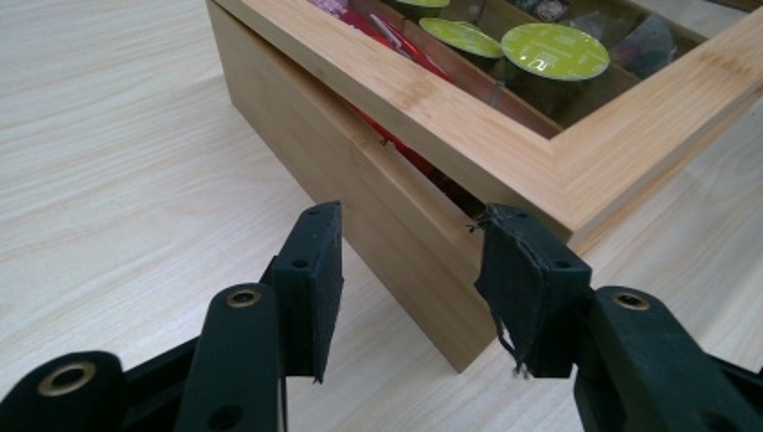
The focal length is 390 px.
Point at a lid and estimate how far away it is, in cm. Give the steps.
Location: (551, 49)
Edges: (502, 38), (607, 64)
Size in pixels = √((607 - 502)² + (64 - 38)²) = 108 px
Physical size ≈ 5.3 cm
Depth = focal length · physical size / size in pixels = 390 · 5.3 / 108 = 19.1 cm
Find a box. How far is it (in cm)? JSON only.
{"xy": [306, 67], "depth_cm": 16.3}
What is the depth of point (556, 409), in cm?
17.2
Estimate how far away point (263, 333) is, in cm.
6.1
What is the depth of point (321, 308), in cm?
7.9
